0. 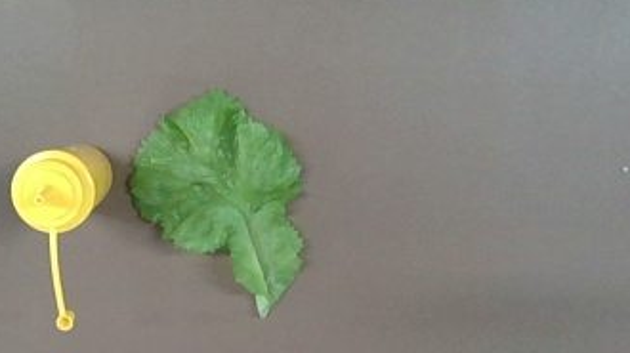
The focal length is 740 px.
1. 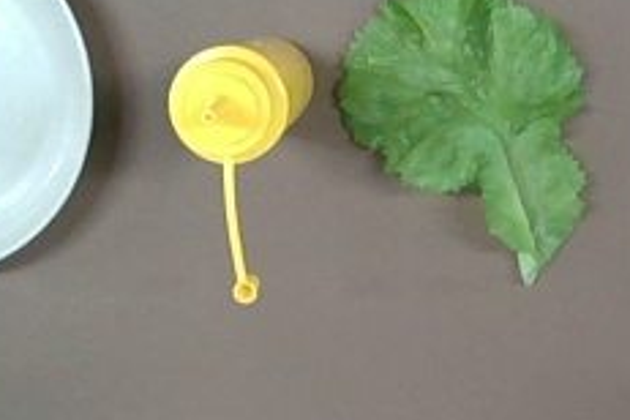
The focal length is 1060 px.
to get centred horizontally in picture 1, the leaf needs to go left.
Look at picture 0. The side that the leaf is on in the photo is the left.
